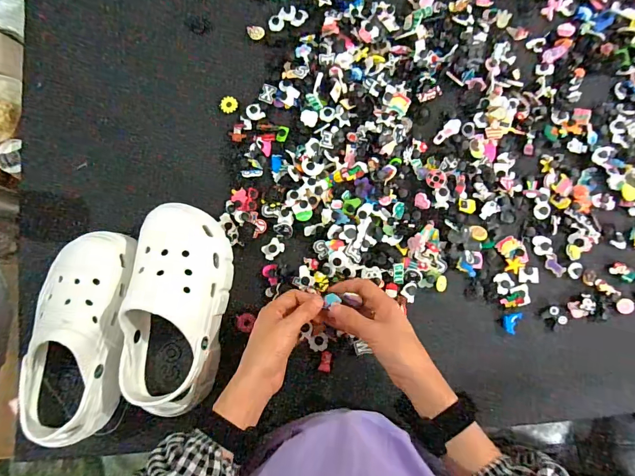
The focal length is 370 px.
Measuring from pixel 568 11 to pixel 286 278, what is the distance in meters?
0.570

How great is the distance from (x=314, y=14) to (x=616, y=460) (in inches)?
42.60

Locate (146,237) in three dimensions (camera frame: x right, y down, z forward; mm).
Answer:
(-203, -1, 440)

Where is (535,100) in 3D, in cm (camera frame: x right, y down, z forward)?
(30.8, -19.5, 53.5)

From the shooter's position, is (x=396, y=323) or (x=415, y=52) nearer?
(x=396, y=323)

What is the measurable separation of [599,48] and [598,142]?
142mm

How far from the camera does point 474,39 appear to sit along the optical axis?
0.541m

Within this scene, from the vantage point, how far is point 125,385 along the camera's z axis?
16.33 inches

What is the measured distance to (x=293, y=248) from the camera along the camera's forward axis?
20.48 inches

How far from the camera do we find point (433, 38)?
0.548 metres

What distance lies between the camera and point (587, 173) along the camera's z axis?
529 millimetres

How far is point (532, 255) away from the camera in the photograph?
51.8 cm

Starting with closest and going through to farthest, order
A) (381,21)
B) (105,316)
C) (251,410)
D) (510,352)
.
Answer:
(251,410)
(105,316)
(510,352)
(381,21)

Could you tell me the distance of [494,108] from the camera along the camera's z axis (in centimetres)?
53.8

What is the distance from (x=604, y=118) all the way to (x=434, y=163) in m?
0.252

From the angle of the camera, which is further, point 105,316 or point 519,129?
point 519,129

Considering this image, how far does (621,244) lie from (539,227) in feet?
0.369

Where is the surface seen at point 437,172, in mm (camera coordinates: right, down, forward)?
(166, -91, 522)

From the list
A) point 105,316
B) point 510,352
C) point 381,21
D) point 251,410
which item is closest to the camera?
point 251,410

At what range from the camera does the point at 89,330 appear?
41.2 cm

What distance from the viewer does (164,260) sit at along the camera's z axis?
1.408 feet

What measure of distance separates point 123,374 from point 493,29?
0.676 metres
